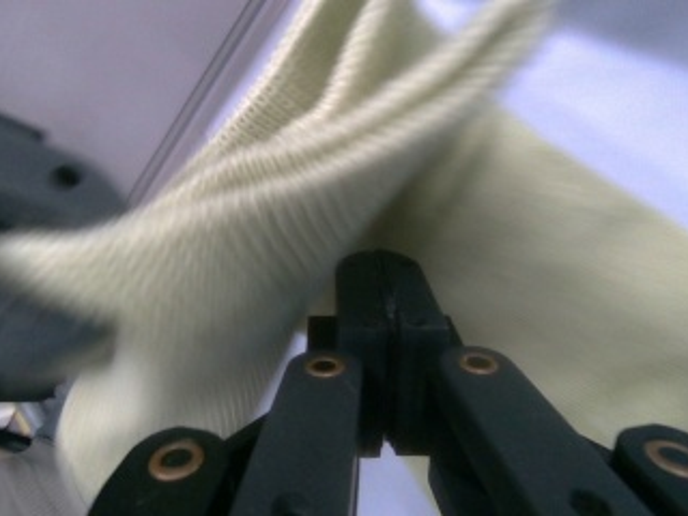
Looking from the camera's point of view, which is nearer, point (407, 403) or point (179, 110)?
point (407, 403)

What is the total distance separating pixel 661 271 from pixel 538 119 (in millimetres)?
45

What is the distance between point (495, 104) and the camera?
0.110 metres

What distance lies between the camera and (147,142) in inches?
7.08

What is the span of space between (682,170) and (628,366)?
0.144ft

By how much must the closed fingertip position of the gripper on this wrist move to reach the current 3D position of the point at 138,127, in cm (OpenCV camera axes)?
(-8.7, -5.8, 7.0)

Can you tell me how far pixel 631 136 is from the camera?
108mm

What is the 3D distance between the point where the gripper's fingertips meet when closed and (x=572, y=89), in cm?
6.9

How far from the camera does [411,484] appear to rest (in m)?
0.119

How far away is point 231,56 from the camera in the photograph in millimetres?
165

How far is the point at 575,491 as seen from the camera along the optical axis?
45 mm

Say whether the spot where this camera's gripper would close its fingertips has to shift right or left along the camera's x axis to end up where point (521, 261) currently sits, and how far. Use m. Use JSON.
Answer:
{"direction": "right", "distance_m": 0.037}

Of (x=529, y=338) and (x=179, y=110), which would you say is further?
(x=179, y=110)

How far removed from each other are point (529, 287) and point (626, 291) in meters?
0.020

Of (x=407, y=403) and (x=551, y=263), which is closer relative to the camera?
(x=407, y=403)

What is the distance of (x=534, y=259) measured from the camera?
0.369ft

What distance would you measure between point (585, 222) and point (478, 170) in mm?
29

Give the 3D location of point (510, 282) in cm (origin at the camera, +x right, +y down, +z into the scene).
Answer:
(4.0, 0.6, 11.3)

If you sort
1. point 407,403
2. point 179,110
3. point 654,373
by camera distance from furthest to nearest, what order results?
point 179,110 > point 654,373 > point 407,403

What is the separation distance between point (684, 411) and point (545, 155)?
0.200ft

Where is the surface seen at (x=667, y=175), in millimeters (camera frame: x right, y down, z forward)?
(71, -18, 104)

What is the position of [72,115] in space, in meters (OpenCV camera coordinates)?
(-0.121, -0.064, 0.204)

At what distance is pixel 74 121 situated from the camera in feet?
0.666

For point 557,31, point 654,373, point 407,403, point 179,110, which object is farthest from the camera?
point 179,110

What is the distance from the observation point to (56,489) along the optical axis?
0.251m

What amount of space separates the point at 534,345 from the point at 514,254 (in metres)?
0.023

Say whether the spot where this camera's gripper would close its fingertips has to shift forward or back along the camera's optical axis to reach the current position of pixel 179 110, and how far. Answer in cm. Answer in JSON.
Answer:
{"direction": "forward", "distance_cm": 6.1}
